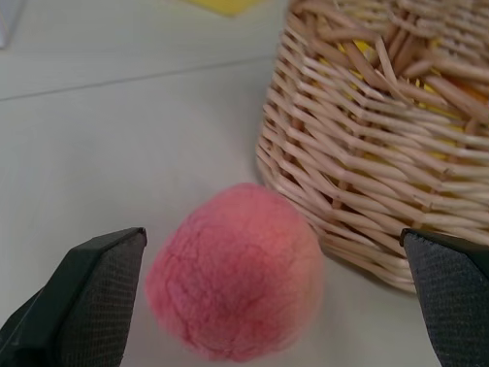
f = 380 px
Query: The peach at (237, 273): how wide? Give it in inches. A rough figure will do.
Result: roughly 2 inches
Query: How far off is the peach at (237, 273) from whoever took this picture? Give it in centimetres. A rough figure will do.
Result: roughly 13 centimetres
